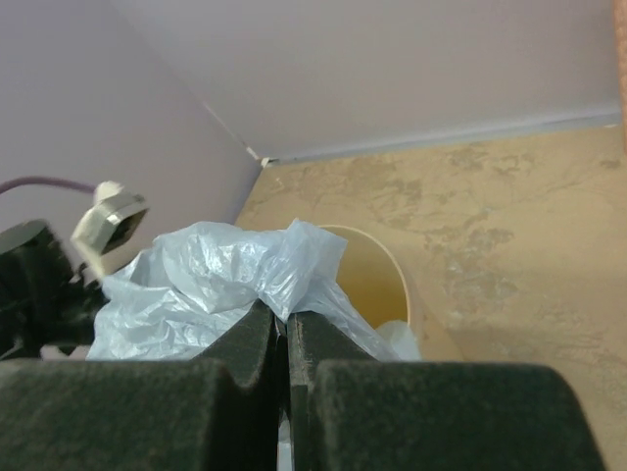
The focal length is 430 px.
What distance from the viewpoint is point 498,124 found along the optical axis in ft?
2.323

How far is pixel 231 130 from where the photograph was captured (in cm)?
100.5

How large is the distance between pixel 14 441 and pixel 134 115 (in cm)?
89.8

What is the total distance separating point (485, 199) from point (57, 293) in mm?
571

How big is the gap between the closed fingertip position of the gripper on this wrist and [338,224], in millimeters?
647

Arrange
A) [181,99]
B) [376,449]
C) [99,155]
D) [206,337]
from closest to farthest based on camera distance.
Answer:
[376,449]
[206,337]
[99,155]
[181,99]

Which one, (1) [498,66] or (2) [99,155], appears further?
(2) [99,155]

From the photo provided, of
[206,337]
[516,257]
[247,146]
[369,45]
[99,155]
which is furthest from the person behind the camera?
[247,146]

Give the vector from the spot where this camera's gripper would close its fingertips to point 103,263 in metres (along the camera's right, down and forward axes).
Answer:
(-0.156, 0.004, 0.177)

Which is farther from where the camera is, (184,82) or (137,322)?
(184,82)

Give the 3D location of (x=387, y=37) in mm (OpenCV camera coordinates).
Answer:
(110, -296, 647)

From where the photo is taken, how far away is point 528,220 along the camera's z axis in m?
0.595

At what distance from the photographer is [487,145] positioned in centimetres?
70.5

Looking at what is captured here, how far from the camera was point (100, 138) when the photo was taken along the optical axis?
2.529 ft

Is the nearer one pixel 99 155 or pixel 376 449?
pixel 376 449

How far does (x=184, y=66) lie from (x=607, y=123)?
2.452 feet

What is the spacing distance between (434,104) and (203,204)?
52.7 centimetres

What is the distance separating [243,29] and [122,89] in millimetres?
268

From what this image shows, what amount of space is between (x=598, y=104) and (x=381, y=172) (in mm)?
339

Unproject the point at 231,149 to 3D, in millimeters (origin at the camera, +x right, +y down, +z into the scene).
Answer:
(-198, -206, 1017)

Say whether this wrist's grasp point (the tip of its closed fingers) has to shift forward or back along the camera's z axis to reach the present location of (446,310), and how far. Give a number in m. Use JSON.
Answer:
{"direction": "forward", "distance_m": 0.435}

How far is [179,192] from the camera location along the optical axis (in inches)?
35.67

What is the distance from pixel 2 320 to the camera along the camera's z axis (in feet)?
1.099

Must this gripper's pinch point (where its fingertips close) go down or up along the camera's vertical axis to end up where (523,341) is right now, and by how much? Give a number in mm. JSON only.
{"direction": "down", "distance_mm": 108}

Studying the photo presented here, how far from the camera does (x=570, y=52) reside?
1.873 feet

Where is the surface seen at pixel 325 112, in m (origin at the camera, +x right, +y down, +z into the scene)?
(0.022, -0.239, 0.836)

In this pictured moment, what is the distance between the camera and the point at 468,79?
0.659 m
